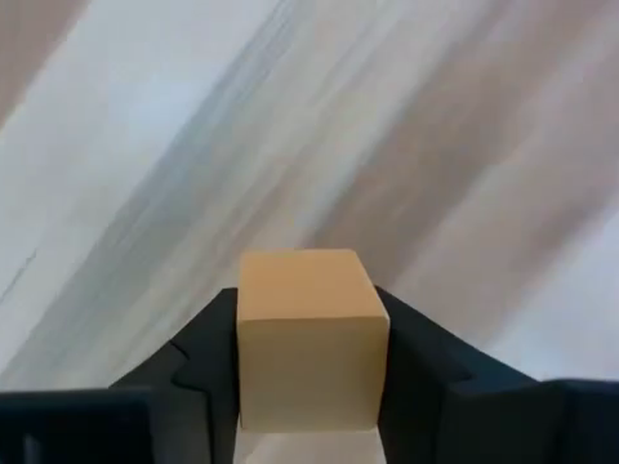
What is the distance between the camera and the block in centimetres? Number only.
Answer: 8
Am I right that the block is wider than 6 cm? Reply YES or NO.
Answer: NO
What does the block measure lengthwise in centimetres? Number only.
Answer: 4
